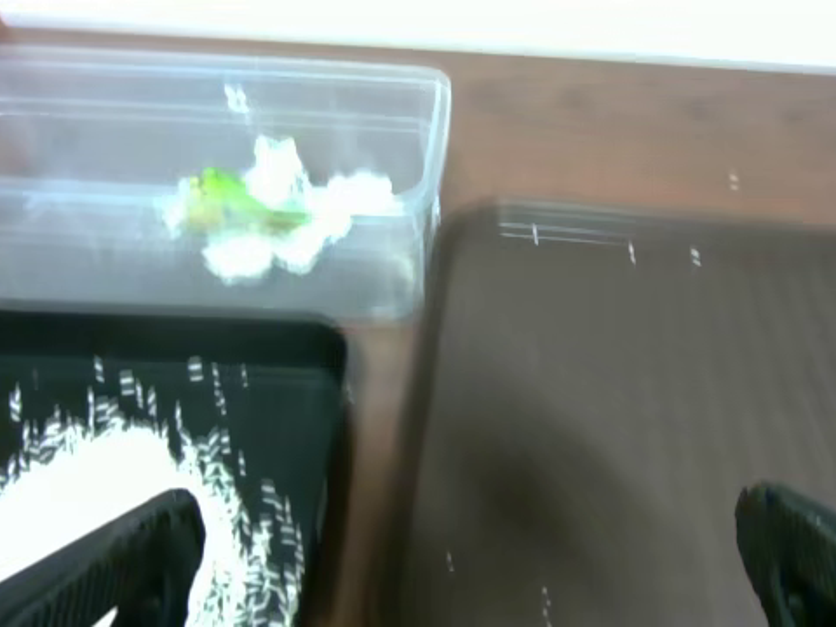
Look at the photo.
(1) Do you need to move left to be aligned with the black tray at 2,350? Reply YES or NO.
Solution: YES
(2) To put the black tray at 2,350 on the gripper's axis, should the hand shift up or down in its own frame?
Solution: down
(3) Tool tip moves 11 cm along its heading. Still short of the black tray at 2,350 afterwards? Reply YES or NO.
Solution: YES
